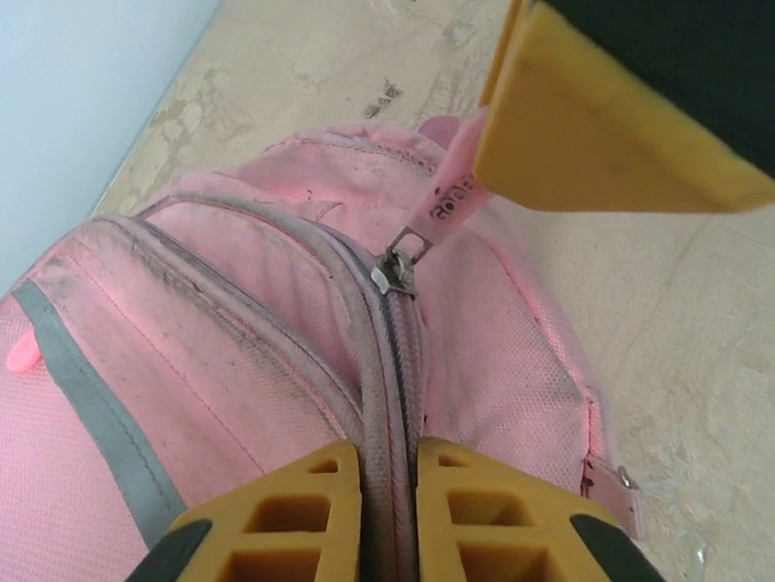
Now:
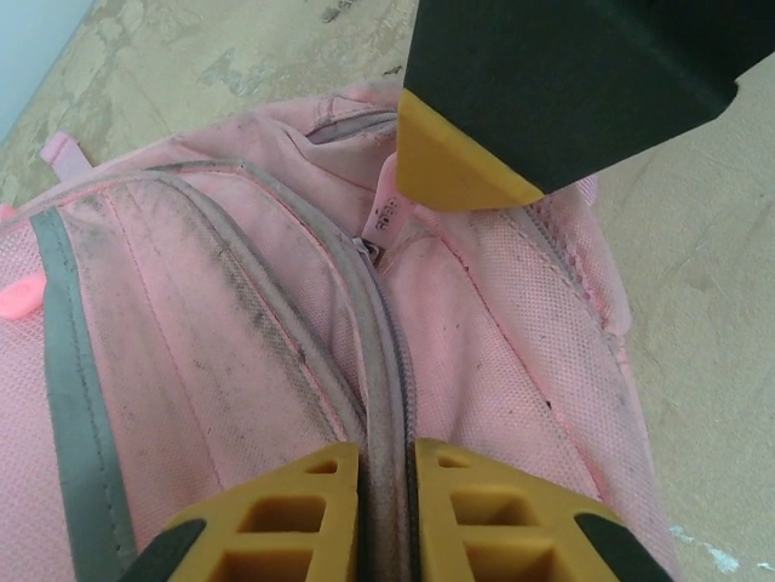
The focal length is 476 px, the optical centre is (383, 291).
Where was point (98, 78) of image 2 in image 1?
[162, 174]
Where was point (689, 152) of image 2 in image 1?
[730, 232]
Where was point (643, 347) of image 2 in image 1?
[704, 430]
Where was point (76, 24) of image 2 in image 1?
[143, 127]
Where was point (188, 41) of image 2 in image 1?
[242, 139]
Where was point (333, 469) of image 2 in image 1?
on the gripper
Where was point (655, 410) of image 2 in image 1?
[724, 496]
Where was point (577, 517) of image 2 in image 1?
on the gripper
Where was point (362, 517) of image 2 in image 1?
on the gripper
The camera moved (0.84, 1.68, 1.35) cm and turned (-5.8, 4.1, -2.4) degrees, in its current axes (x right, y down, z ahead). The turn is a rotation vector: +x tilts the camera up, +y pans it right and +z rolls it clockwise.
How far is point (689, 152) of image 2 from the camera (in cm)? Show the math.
Same point in image 1: (730, 232)
Lens distortion: small
Corrected for the turn = (730, 232) rotated by (5.8, -4.1, 2.4) degrees = (688, 200)
Shift in y = 200 - 152 = 48 px
Pixels from centre = 200 - 291 = -91 px
Depth = (focal length × move down - pixels from centre × move ahead) / shift = (476 × 1.68 - (-91) × 1.35) / 48 = (799.68 - (-122.85)) / 48 = 922.53 / 48 = 19.2 cm
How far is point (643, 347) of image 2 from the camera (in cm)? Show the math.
Same point in image 1: (704, 430)
Lens distortion: small
Corrected for the turn = (704, 430) rotated by (5.8, -4.1, 2.4) degrees = (645, 386)
Shift in y = 386 - 347 = 39 px
Pixels from centre = 386 - 291 = 95 px
Depth = (focal length × move down - pixels from centre × move ahead) / shift = (476 × 1.68 - 95 × 1.35) / 39 = (799.68 - 128.25) / 39 = 671.43 / 39 = 17.2 cm
